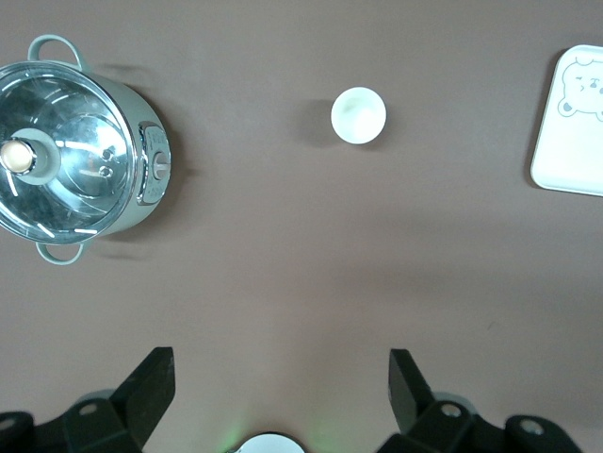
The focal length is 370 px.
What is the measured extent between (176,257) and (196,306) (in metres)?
0.096

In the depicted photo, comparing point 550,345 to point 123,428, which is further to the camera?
point 550,345

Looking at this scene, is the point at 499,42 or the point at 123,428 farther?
the point at 499,42

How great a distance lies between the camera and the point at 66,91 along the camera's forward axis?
0.507 m

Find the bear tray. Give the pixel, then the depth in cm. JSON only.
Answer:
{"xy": [570, 123], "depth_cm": 58.2}

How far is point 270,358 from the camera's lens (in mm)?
676

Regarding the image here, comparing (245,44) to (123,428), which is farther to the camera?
(245,44)

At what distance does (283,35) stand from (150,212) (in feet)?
1.158

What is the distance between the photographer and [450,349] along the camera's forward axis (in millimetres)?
664

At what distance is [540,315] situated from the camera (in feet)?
2.124

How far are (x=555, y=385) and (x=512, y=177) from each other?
39.9 centimetres

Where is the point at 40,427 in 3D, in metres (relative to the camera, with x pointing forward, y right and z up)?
(0.108, -0.078, -0.058)

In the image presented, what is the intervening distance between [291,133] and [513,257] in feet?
1.433

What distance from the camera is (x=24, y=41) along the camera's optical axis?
1.921 feet

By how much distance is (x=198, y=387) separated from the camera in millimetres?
691

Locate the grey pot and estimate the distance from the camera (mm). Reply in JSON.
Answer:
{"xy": [72, 151], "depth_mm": 559}

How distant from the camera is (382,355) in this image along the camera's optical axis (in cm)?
66.9

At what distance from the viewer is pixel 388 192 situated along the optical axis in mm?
615

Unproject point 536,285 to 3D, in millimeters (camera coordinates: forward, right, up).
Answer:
(637, 408, -96)
